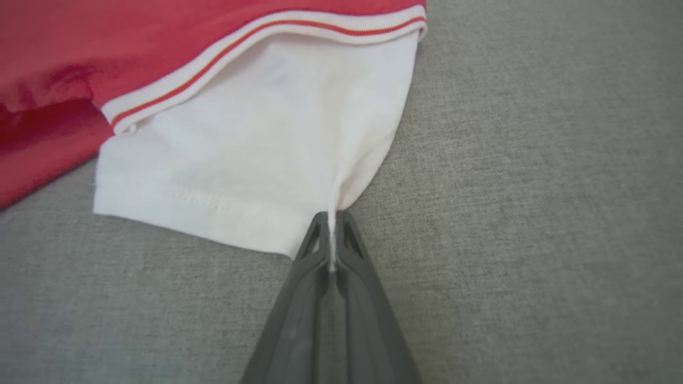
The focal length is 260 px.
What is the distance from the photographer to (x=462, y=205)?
0.324ft

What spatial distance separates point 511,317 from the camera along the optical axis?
0.081 metres

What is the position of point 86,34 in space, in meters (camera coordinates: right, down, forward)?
(-0.131, -0.091, 0.127)

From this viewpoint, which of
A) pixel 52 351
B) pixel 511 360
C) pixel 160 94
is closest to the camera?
pixel 511 360

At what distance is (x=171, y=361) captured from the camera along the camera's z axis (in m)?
0.090

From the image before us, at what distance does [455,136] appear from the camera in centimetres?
11.3

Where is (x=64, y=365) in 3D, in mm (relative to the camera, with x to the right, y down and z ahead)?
(-109, 61, 96)

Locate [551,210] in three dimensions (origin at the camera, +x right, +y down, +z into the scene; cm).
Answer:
(7.5, 0.0, 9.2)

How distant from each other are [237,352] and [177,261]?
46 millimetres

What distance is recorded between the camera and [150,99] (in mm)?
126

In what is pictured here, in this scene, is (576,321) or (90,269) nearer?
(576,321)

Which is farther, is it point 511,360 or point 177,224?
point 177,224

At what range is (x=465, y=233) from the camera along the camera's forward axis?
0.308ft

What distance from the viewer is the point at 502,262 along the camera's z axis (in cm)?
8.8

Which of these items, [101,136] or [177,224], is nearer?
[177,224]

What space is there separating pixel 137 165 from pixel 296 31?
0.098 meters

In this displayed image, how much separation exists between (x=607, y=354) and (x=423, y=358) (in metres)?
0.053

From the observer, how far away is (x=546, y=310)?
8.0 centimetres

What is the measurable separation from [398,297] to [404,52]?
0.385 feet

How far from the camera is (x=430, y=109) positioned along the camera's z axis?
123mm

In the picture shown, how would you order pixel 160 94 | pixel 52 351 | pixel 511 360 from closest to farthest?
pixel 511 360
pixel 52 351
pixel 160 94

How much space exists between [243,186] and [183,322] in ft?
0.187

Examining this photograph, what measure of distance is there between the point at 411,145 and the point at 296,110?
0.056m
